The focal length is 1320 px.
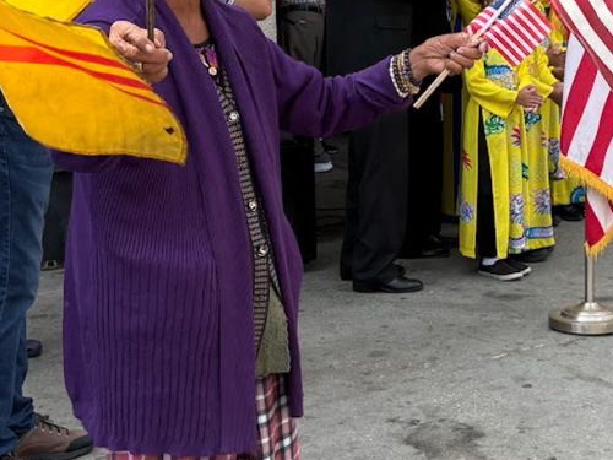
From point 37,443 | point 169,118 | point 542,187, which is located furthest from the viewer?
point 542,187

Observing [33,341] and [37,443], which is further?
[33,341]

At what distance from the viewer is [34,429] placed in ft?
13.4

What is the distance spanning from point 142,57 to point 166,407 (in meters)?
0.67

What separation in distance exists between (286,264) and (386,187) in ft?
11.2

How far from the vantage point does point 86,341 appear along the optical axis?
2.47 meters

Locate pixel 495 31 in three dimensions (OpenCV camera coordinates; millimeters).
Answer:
(500, -525, 3435)

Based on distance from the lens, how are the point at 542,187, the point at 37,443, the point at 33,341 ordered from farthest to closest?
the point at 542,187 > the point at 33,341 > the point at 37,443

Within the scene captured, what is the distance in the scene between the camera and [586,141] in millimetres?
5232

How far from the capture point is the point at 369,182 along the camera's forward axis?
5.94m

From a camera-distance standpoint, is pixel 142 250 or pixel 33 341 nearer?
pixel 142 250

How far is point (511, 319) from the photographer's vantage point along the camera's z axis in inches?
215

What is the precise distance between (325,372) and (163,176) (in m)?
2.61

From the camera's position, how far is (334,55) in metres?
6.20

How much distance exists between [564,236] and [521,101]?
1.72 meters

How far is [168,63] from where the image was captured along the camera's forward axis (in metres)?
2.18

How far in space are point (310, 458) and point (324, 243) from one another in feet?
10.5

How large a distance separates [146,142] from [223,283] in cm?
37

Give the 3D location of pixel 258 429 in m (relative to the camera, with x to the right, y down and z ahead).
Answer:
(-0.09, 0.37, 2.53)

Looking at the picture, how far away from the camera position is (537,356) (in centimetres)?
494

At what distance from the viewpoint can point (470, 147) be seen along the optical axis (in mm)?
6082

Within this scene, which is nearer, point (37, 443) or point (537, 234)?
point (37, 443)

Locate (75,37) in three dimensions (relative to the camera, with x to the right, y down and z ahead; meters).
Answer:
(-0.33, -0.28, 1.93)
